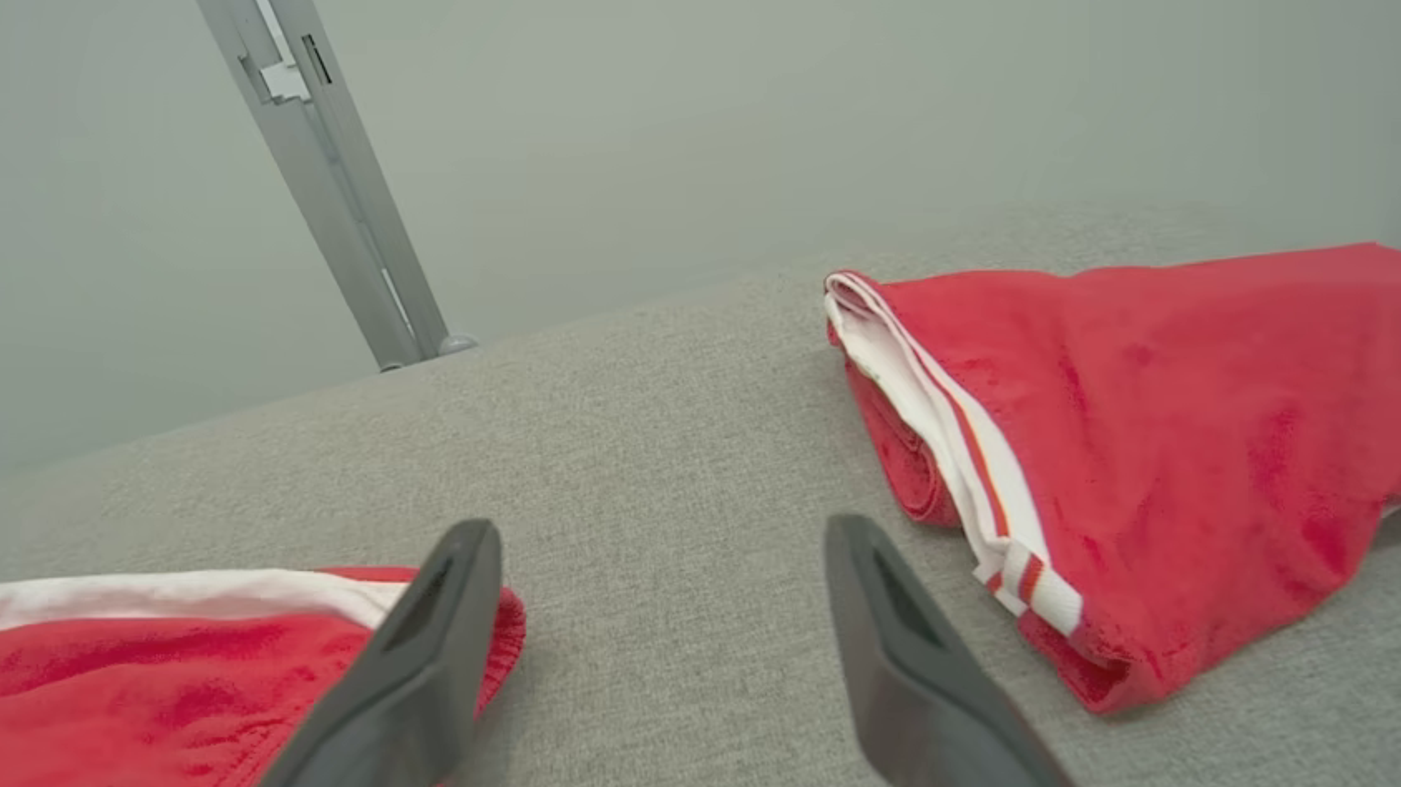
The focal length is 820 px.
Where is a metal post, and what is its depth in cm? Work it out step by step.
Location: (301, 113)
Endpoints: (263, 133), (349, 93)
Span in the image = √((349 - 263)² + (133 - 93)²) = 95 px
True span ≈ 7.1 cm
Distance from the camera = focal length · true span / span in the image = 820 · 7.1 / 95 = 61.3 cm
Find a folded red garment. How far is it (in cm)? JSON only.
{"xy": [1230, 412], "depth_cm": 22.7}
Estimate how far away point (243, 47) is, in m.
0.558
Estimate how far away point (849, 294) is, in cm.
28.9
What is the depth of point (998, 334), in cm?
27.7
